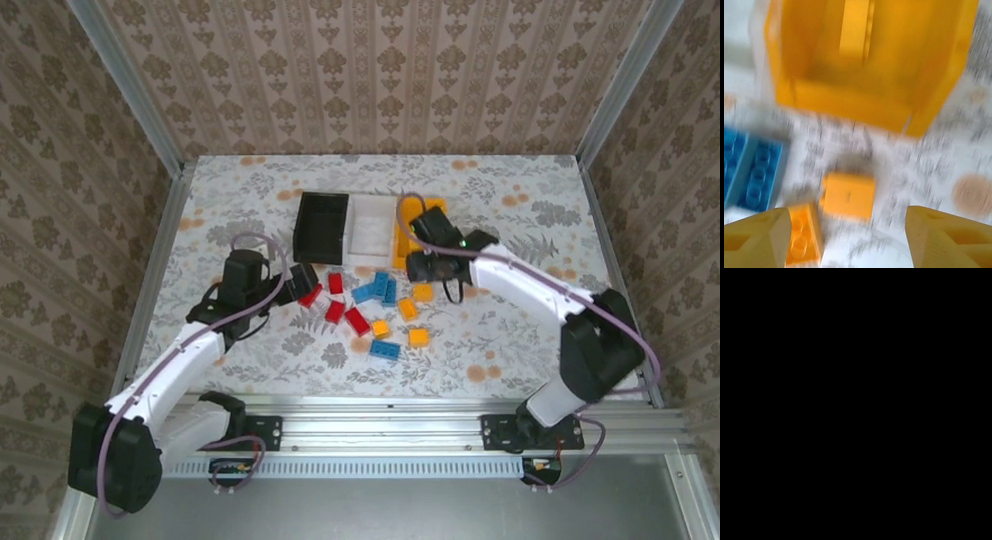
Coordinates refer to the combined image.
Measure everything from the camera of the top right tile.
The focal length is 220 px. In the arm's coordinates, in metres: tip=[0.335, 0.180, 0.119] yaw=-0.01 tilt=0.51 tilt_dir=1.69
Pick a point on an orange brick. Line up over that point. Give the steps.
Orange brick: at (848, 195)
Spot straight below the gripper: (854, 186)
Error right in the picture ≈ -0.005 m
Error up in the picture ≈ -0.008 m
Picture right, in the arm's axes = (cos(yaw), sin(yaw)) = (cos(-0.01), sin(-0.01)) = (1.000, -0.010)
Picture up, in the arm's axes = (-sin(yaw), cos(yaw)) = (0.010, 1.000)
Move = error right × picture right + error up × picture up = -0.005 × (1.000, -0.010) + (-0.008) × (0.010, 1.000) = (-0.005, -0.008) m
Goal = tip + move = (0.335, 0.180) + (-0.005, -0.008) = (0.330, 0.172) m
Length of the move = √((-0.005)² + (-0.008)²) = 0.009 m
Already lined up (within 0.02 m)? 0.009 < 0.02, so yes
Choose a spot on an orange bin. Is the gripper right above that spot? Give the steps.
Orange bin: at (844, 103)
Spot straight below the gripper: (854, 186)
Error right in the picture ≈ -0.006 m
Error up in the picture ≈ 0.064 m
Picture right, in the arm's axes = (cos(yaw), sin(yaw)) = (cos(-0.01), sin(-0.01)) = (1.000, -0.010)
Picture up, in the arm's axes = (-sin(yaw), cos(yaw)) = (0.010, 1.000)
Move = error right × picture right + error up × picture up = -0.006 × (1.000, -0.010) + 0.064 × (0.010, 1.000) = (-0.005, 0.064) m
Goal = tip + move = (0.335, 0.180) + (-0.005, 0.064) = (0.330, 0.244) m
Length of the move = √((-0.005)² + 0.064²) = 0.064 m
Lined up (within 0.02 m)? 0.064 ≥ 0.02, so no
